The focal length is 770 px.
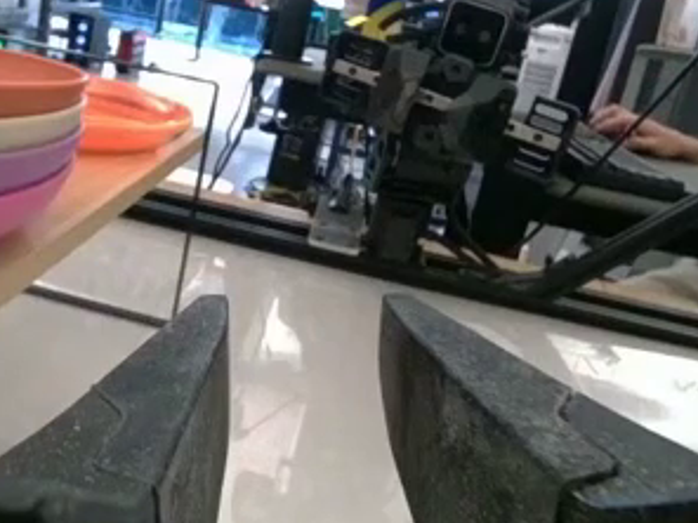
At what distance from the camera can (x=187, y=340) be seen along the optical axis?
0.288ft

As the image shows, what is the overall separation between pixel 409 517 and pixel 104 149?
25.1 cm

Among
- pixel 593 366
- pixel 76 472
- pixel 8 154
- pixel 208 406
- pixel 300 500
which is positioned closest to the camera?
pixel 76 472

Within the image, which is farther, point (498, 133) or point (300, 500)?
point (498, 133)

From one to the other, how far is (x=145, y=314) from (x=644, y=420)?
0.373 metres

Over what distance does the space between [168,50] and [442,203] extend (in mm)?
4436

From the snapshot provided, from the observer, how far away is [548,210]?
1.093m

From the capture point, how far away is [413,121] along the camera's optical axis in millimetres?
590

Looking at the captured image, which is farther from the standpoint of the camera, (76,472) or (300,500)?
(300,500)

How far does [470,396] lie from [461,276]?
0.697m

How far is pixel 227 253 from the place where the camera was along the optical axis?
73.1 cm

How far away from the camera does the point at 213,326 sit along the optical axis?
0.092 m

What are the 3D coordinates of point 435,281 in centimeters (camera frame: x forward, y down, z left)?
(75.8, 1.8, -8.0)

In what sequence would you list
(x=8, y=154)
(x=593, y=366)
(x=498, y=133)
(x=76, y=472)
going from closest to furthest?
(x=76, y=472)
(x=8, y=154)
(x=498, y=133)
(x=593, y=366)

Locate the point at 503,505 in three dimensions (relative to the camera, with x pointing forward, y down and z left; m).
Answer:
(0.071, 0.021, -0.013)

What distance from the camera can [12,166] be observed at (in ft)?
0.695

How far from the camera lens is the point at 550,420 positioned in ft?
0.236

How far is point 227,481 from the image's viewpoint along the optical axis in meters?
0.405

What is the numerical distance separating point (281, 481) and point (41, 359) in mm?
175

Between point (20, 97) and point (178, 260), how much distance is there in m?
0.478

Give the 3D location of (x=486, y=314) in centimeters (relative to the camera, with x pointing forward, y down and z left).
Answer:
(73.1, 4.7, -12.3)

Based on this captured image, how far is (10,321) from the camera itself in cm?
50.1

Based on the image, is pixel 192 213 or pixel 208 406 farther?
pixel 192 213
